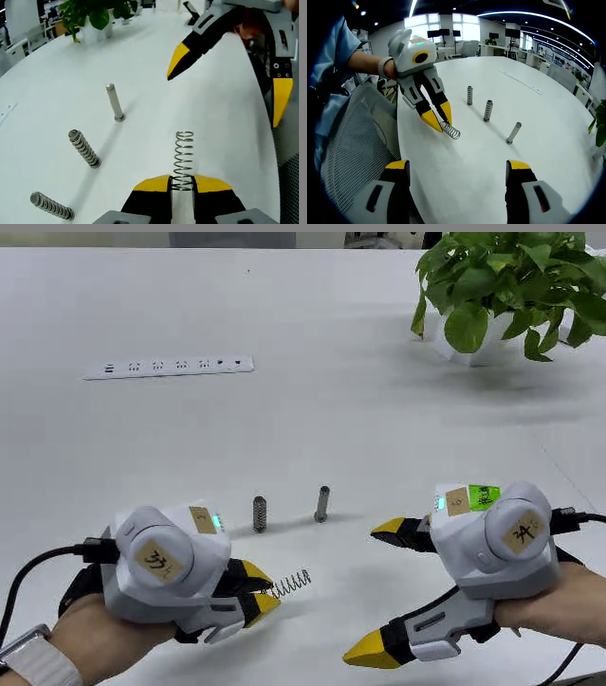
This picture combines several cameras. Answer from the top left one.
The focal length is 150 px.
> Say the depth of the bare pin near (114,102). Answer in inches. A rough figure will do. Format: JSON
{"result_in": 8}
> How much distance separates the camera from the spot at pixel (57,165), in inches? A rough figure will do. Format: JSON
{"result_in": 7}
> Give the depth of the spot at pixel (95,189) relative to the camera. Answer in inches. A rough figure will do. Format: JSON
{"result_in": 6}
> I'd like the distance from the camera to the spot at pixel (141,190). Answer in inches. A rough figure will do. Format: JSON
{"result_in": 3}
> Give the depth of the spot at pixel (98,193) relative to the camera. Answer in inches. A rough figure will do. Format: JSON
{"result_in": 6}
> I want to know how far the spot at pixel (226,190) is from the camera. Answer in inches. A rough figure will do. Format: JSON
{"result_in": 3}
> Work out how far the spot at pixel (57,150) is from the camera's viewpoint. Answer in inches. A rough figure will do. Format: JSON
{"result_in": 8}
